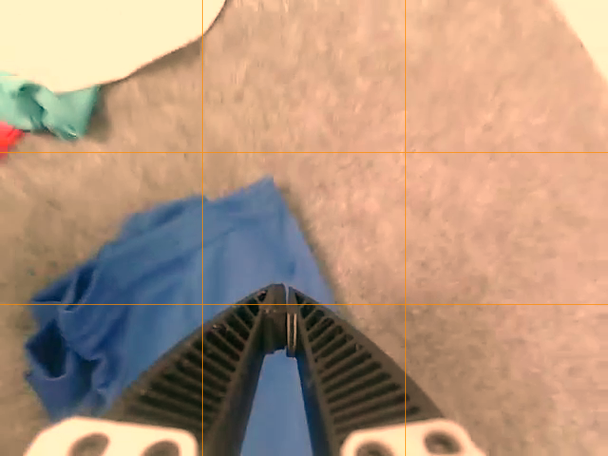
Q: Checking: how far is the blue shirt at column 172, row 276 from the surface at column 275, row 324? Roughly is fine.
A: About 11 cm.
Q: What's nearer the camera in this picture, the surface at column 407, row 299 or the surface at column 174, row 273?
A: The surface at column 174, row 273, it seems.
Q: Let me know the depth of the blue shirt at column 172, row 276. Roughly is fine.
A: The blue shirt at column 172, row 276 sits about 22 cm away.
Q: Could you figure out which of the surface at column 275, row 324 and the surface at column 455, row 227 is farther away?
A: The surface at column 455, row 227, by depth.
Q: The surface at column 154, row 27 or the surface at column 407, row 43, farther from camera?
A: The surface at column 407, row 43 is more distant.
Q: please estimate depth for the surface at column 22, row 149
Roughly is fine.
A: Approximately 23 cm.
